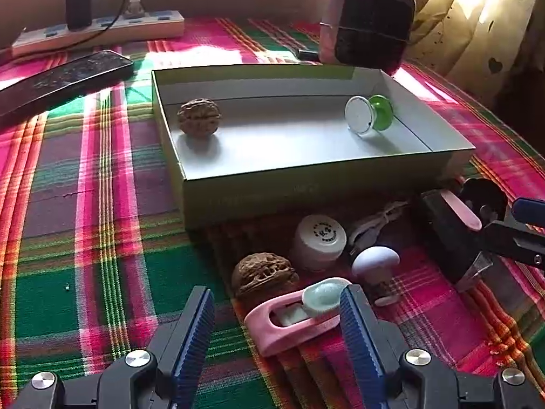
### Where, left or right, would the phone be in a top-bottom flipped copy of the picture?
left

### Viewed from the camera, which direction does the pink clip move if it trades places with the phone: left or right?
left

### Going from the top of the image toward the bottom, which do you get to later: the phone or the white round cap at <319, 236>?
the white round cap

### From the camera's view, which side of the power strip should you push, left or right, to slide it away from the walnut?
right

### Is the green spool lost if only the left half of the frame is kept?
yes

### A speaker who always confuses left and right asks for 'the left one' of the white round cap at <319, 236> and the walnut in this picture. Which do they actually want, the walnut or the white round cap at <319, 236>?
the white round cap

